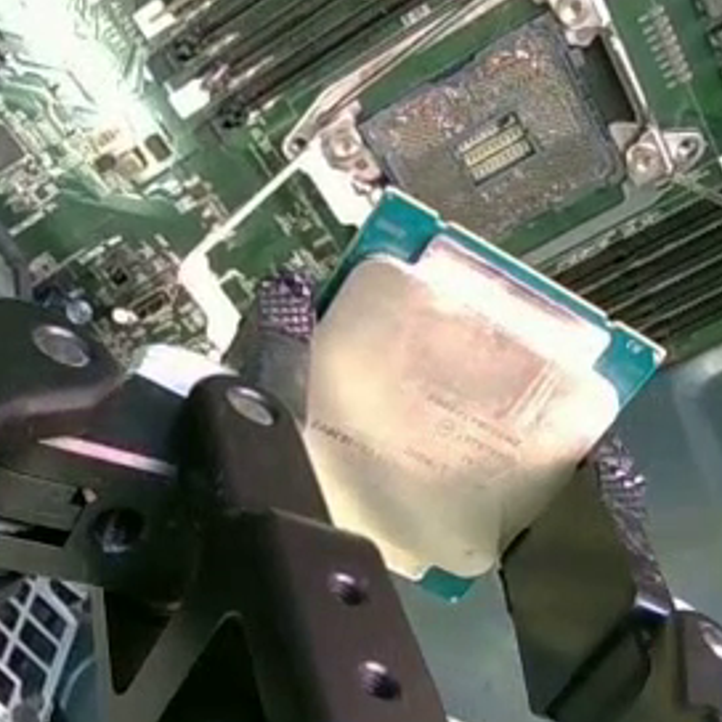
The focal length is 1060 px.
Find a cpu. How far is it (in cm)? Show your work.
Position in the image: (471, 386)
Opposite edges: (315, 331), (563, 480)
Apparent span = sqrt((563 - 315)^2 + (480 - 331)^2) = 289 px
Actual span ≈ 4.1 cm
Depth = focal length * actual span / apparent span = 1060 * 4.1 / 289 = 15.0 cm
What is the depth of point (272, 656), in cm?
8.0
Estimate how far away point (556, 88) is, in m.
0.284
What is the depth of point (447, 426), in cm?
14.5
